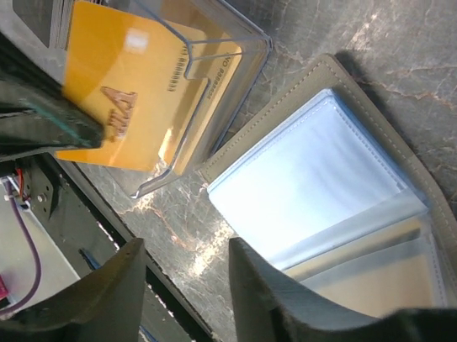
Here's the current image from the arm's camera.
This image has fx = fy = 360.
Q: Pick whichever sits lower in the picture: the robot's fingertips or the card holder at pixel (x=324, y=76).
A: the robot's fingertips
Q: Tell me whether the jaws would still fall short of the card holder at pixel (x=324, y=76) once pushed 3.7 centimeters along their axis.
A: yes
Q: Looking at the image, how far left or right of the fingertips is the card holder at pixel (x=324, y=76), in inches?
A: right 2.5
